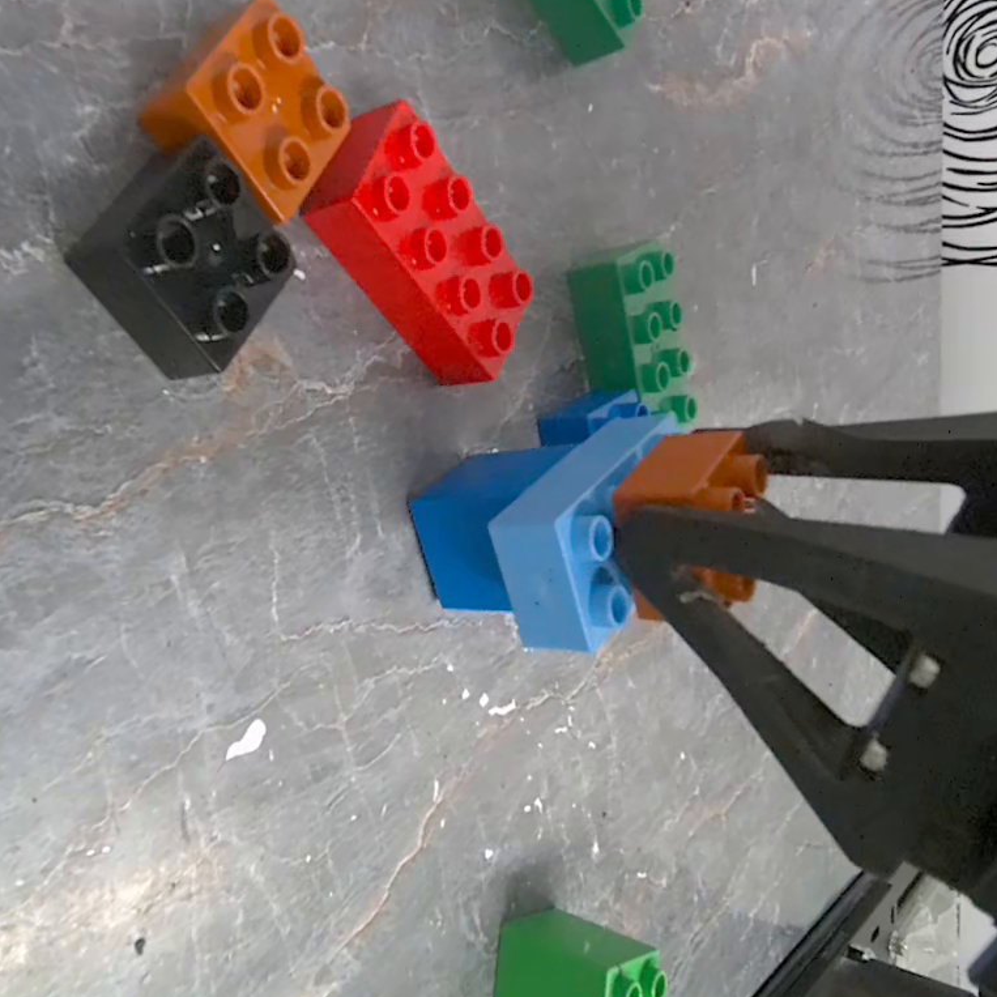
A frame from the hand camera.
the black square at (180,258) breadth ... 4 cm.
the black square at (180,258) → the orange brick at (251,94) length ... 4 cm.
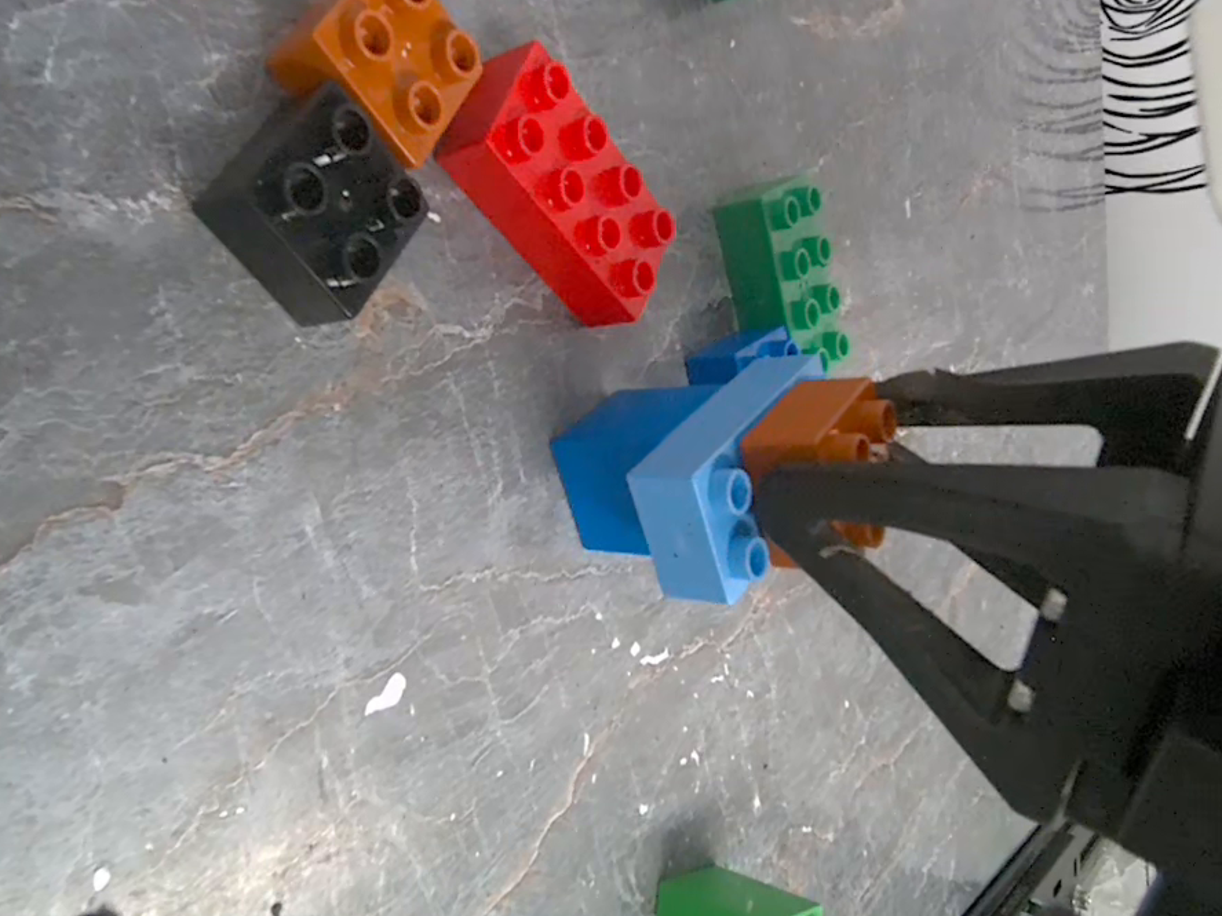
the blue brick at (686,489) → the black square at (310,207) length ... 10 cm.
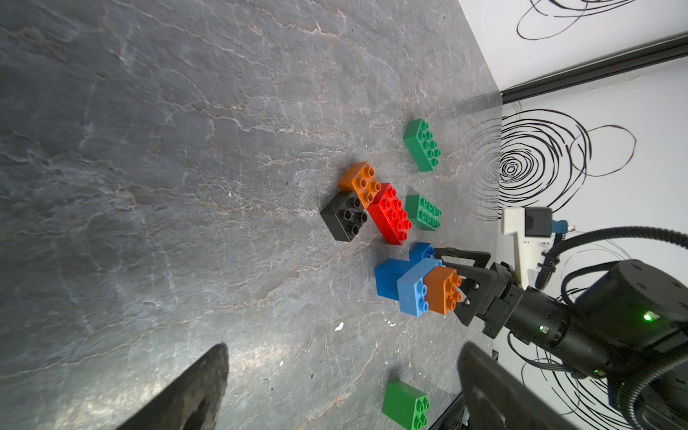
the blue brick at (412,288) → the orange square at (443,281) length ... 3 cm.
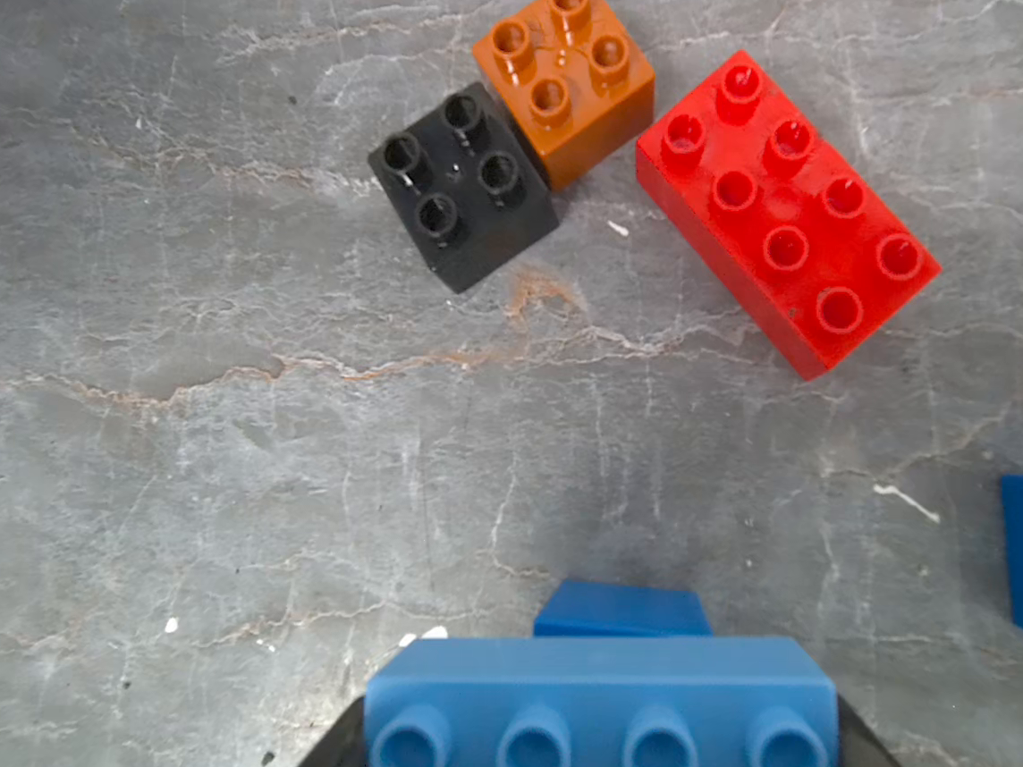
the orange square at (571,76) → the black square at (464,184) length ... 3 cm.
